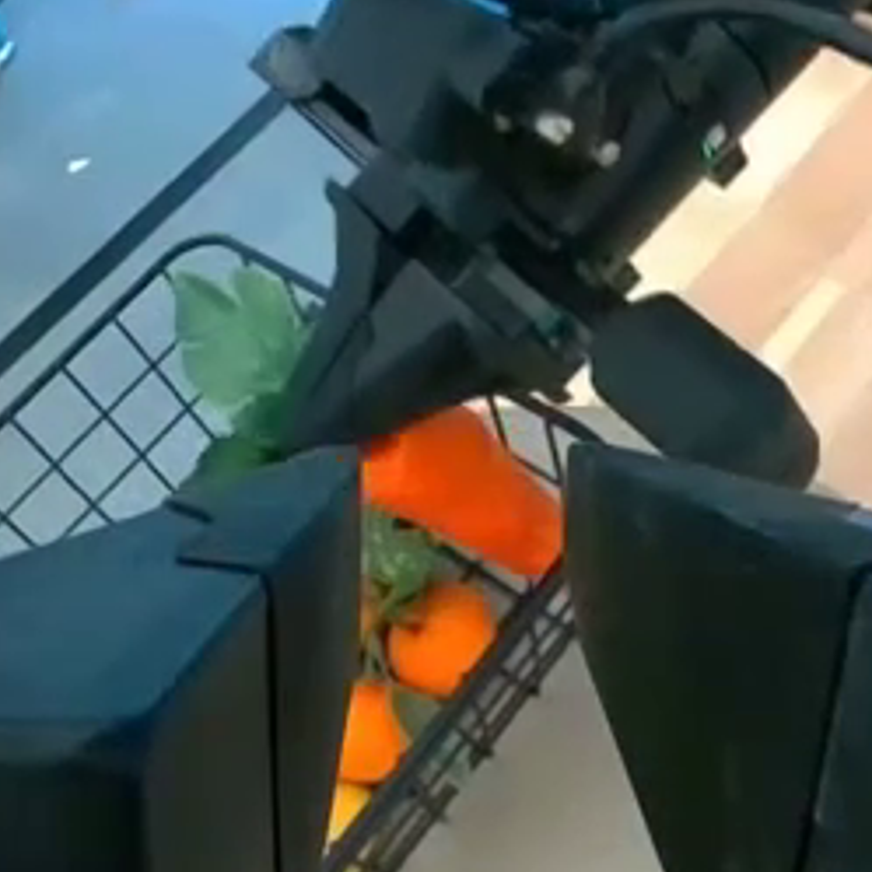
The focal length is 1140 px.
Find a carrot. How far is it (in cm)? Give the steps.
Location: (450, 481)
Edge pixels: (445, 536), (496, 436)
Size in the image = √((496 − 445)² + (536 − 436)²) = 112 px
Real size ≈ 3.4 cm
Distance = focal length × real size / size in the image = 1140 × 3.4 / 112 = 34.6 cm
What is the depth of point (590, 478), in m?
0.10
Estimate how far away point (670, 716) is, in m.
0.09
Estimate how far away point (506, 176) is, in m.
0.27
